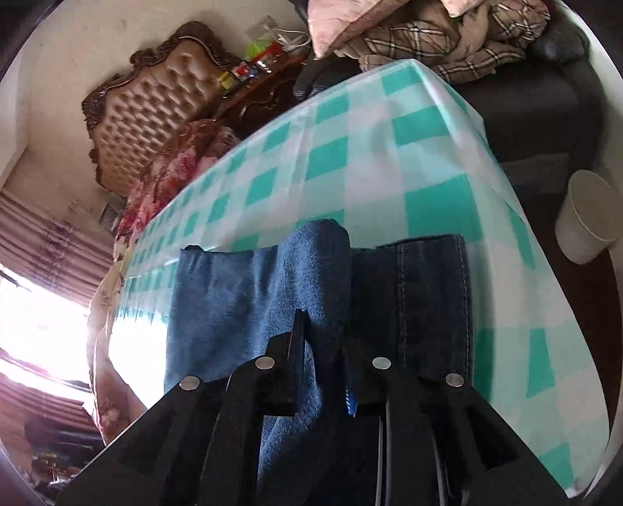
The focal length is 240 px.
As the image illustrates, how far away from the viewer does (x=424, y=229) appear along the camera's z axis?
0.163 m

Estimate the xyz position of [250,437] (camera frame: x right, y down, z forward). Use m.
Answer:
(-0.017, 0.050, 0.051)

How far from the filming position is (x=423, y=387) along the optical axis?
6.9cm

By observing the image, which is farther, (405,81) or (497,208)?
(405,81)

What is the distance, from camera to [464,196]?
0.149 m

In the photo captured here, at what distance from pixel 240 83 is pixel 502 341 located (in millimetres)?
1350

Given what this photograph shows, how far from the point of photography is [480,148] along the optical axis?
163mm

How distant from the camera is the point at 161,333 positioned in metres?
0.373

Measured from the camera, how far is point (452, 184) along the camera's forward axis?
158mm

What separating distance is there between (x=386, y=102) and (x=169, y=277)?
0.491 m

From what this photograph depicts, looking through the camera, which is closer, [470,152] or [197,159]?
[470,152]

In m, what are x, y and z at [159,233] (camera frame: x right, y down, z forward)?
(-0.474, -0.075, 0.631)

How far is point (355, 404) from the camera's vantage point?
6.8cm

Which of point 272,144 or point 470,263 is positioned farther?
point 272,144

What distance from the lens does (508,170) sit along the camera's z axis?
448 mm

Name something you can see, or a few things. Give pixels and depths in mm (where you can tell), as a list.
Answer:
- pants [234,296]
- checked counter [389,156]: 210 mm

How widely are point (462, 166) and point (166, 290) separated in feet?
1.700

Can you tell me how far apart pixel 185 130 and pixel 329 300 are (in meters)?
1.544
